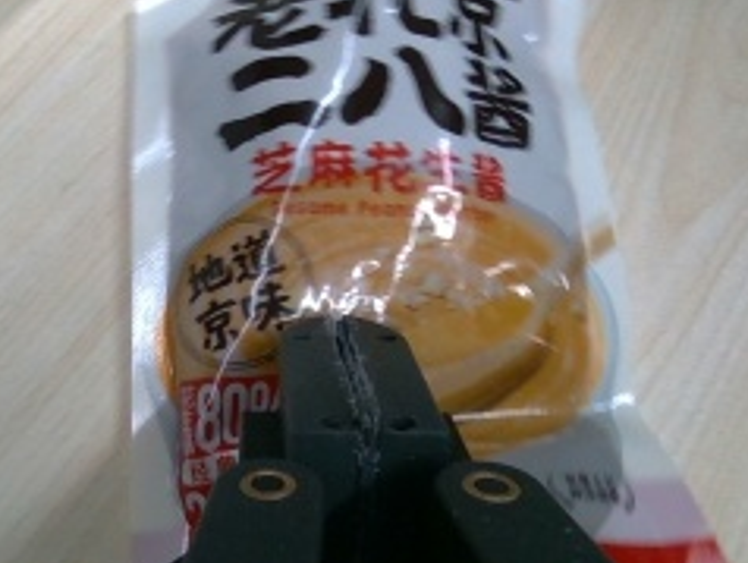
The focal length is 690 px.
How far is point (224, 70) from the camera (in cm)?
12.1
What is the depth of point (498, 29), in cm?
12.7
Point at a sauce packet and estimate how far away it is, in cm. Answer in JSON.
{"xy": [372, 180], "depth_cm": 11.2}
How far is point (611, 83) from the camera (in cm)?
14.9
